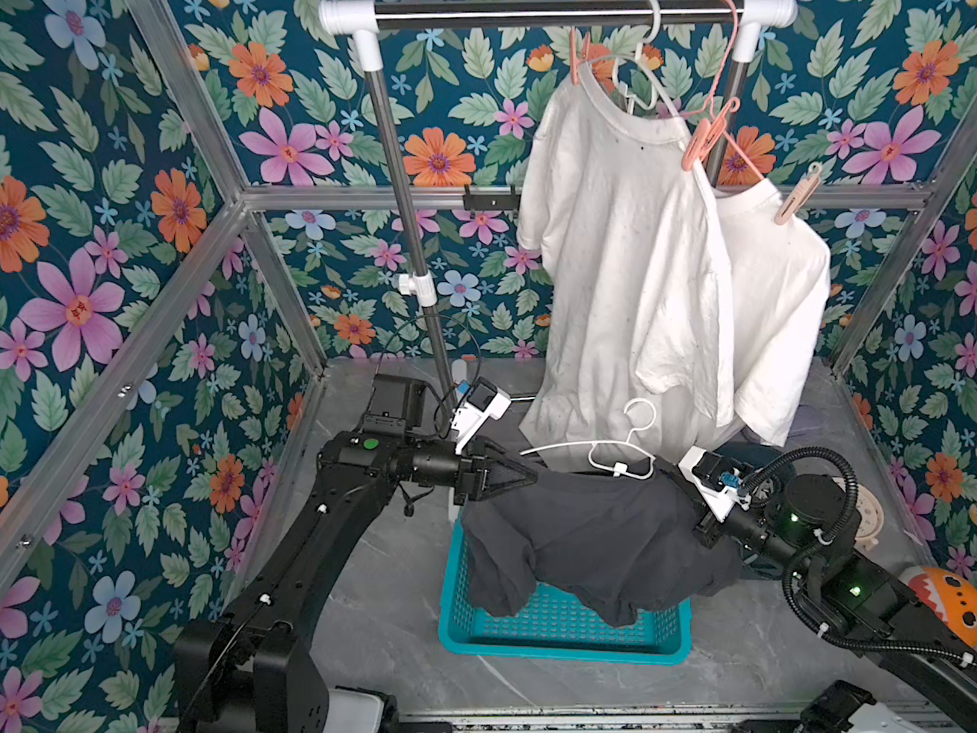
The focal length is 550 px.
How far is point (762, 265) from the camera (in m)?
0.667
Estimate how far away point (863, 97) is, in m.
0.839
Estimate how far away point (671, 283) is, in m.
0.659
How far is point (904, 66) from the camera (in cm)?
80.8
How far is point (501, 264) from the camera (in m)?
1.075
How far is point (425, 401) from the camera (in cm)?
68.3
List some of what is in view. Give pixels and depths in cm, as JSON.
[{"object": "beige right clothespin", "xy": [808, 183], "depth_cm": 56.8}, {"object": "pink wire hanger", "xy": [724, 113], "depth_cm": 53.6}, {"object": "white steel clothes rack", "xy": [417, 289], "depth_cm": 77.8}]
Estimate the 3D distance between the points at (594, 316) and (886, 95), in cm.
56.4
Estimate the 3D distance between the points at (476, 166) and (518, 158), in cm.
7.2
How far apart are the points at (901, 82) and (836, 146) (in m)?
0.113
